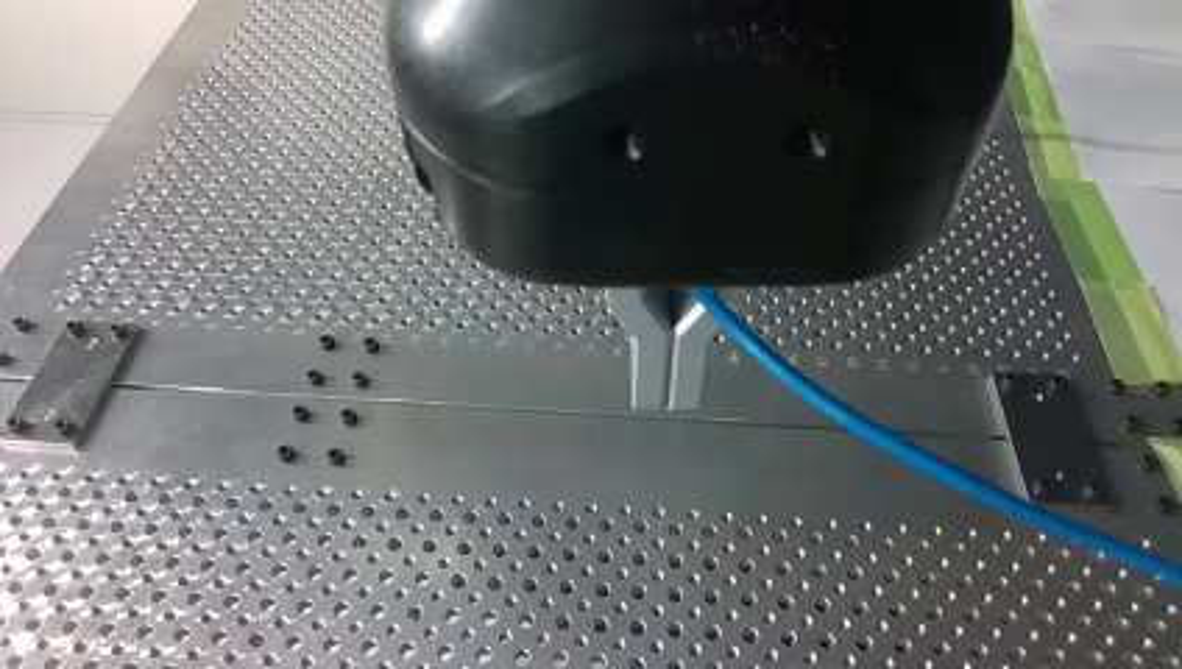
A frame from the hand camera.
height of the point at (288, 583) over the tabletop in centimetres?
0.0 cm

